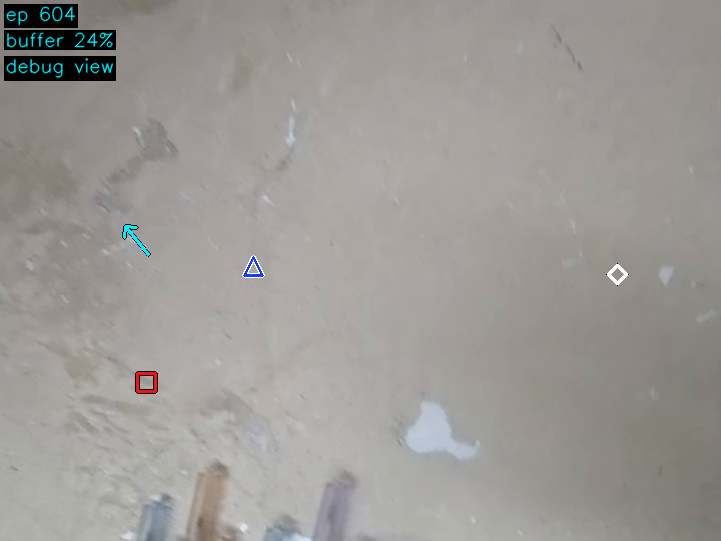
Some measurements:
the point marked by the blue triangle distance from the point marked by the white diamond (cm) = 16.6
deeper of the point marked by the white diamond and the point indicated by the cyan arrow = point indicated by the cyan arrow
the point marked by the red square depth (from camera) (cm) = 30.2
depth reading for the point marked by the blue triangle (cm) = 31.4
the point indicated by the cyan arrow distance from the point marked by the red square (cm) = 8.8
